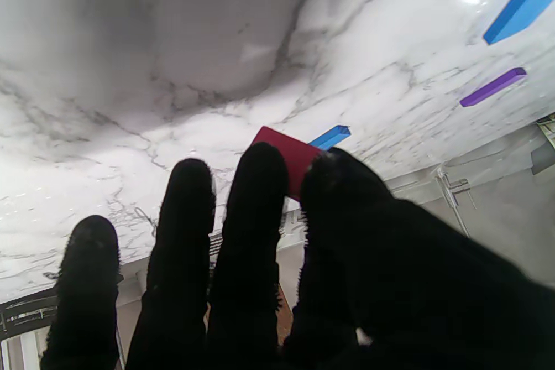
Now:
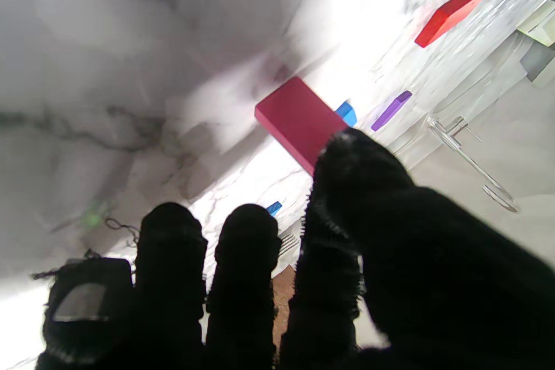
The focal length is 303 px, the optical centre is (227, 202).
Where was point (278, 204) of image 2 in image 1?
[344, 133]
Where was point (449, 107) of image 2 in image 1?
[459, 166]
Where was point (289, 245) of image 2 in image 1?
hidden
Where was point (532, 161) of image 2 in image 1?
[511, 244]
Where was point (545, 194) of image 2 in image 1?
hidden
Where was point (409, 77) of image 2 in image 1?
[552, 40]
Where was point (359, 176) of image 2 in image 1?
on the gripper
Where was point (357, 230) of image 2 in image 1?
on the gripper
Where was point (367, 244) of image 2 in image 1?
on the gripper
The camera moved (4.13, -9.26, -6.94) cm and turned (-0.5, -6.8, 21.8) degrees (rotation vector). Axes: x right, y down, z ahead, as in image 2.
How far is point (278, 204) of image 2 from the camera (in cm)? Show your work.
Same point in image 1: (344, 133)
Lens distortion: small
With the camera's turn undone = (344, 133) rotated by (0.5, 6.8, -21.8) degrees = (350, 79)
Disparity in y = 79 - 204 = -125 px
Pixels from centre = 79 - 202 = -123 px
Depth = (focal length * move down - pixels from centre * move ahead) / disparity = (303 * (-9.26) - (-123) * (-6.94)) / (-125) = (-2805.78 - 853.62) / (-125) = -3659.4 / (-125) = 29.3 cm
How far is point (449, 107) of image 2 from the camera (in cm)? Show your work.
Same point in image 1: (459, 166)
Lens distortion: small
With the camera's turn undone = (459, 166) rotated by (0.5, 6.8, -21.8) degrees = (487, 60)
Disparity in y = 60 - 107 = -47 px
Pixels from centre = 60 - 202 = -142 px
Depth = (focal length * move down - pixels from centre * move ahead) / disparity = (303 * (-9.26) - (-142) * (-6.94)) / (-47) = (-2805.78 - 985.48) / (-47) = -3791.26 / (-47) = 80.7 cm
